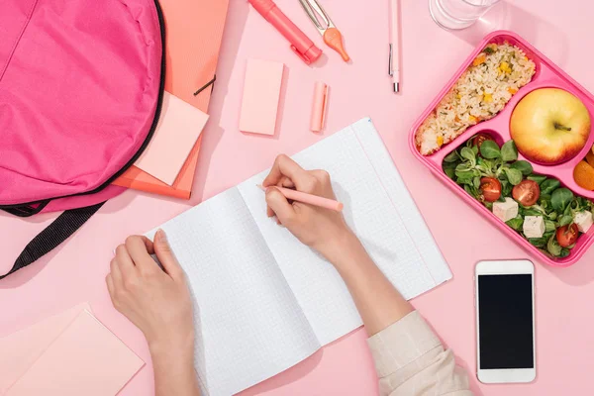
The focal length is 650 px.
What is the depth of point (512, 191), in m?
0.714
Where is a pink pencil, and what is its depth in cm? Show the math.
Pixel: (309, 198)
Edges: (258, 185), (343, 207)
Span in pixels = sqrt((343 - 258)**2 + (207 - 185)**2) = 88 px
Physical span ~ 8.8 cm
Depth = focal length * physical span / span in pixels = 650 * 8.8 / 88 = 65.0 cm
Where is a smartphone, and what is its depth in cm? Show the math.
Pixel: (505, 322)
Edges: (505, 260), (506, 382)
Span in pixels = sqrt((506 - 505)**2 + (382 - 260)**2) = 122 px
Physical span ~ 14.0 cm
Depth = focal length * physical span / span in pixels = 650 * 14.0 / 122 = 74.6 cm
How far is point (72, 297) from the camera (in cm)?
74.9
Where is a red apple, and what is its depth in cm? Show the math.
Pixel: (549, 126)
Edges: (511, 131), (589, 121)
Span in pixels = sqrt((589 - 511)**2 + (131 - 121)**2) = 79 px
Physical span ~ 8.3 cm
Depth = focal length * physical span / span in pixels = 650 * 8.3 / 79 = 68.3 cm
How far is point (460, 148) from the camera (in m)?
0.724
